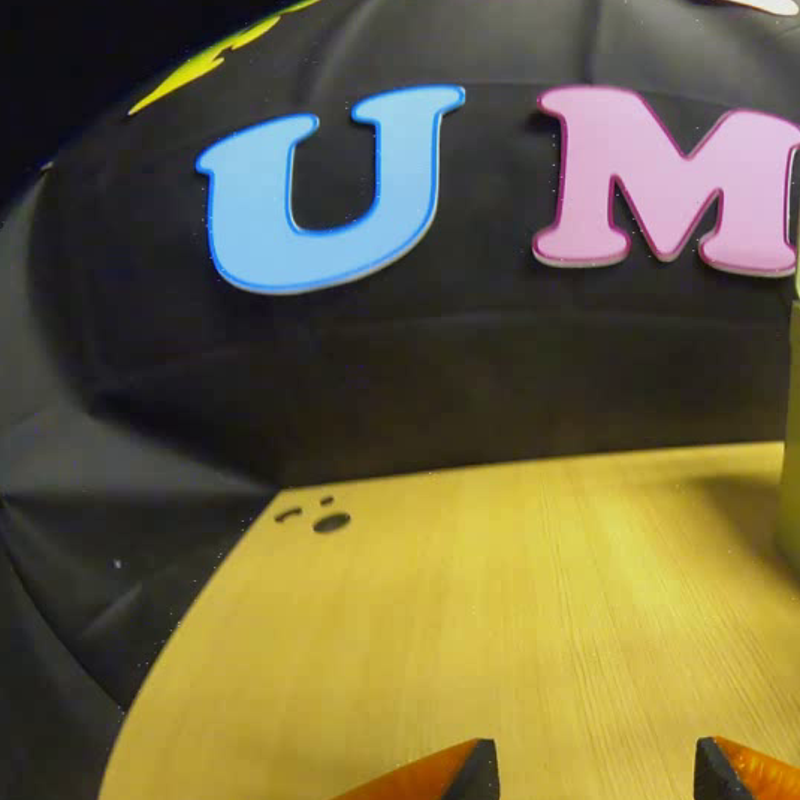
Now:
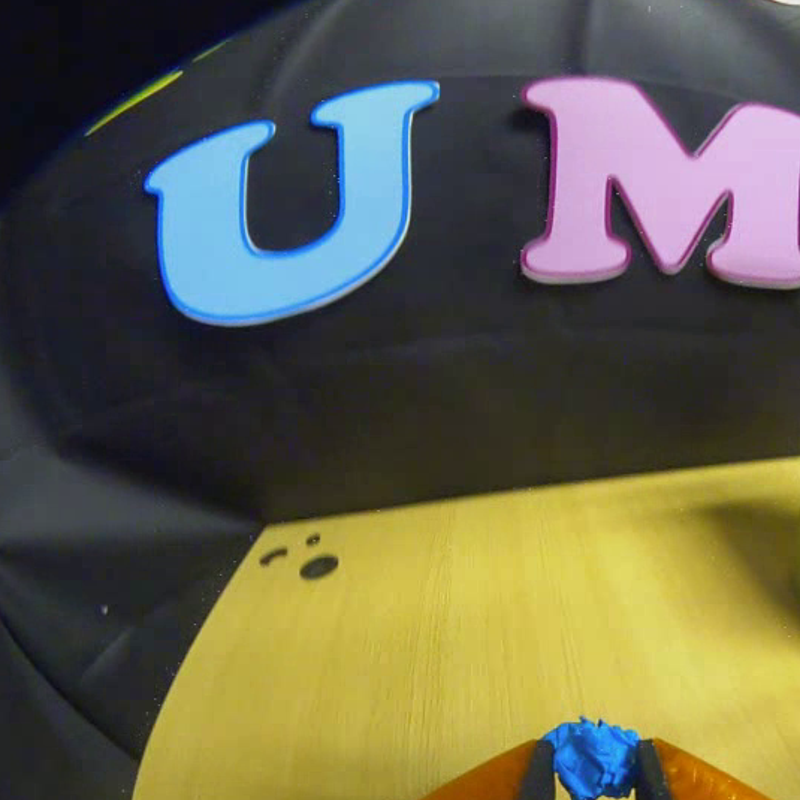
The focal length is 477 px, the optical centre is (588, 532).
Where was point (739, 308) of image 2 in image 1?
[728, 294]
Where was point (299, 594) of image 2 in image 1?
[310, 548]
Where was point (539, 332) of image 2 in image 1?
[546, 312]
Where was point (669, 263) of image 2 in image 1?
[665, 252]
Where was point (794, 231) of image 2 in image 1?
[780, 225]
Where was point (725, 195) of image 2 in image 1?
[717, 192]
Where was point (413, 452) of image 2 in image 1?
[426, 420]
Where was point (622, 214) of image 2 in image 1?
[623, 208]
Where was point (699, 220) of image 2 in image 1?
[692, 214]
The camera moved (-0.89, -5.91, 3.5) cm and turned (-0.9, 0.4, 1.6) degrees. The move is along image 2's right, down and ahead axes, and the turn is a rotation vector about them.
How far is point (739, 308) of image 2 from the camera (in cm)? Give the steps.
Match in image 1: (728, 294)
Lens distortion: too large to triangulate
Estimated depth ≈ 49.1 cm
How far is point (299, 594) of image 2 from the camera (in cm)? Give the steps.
Match in image 1: (310, 548)
Lens distortion: too large to triangulate
Estimated depth ≈ 47.8 cm
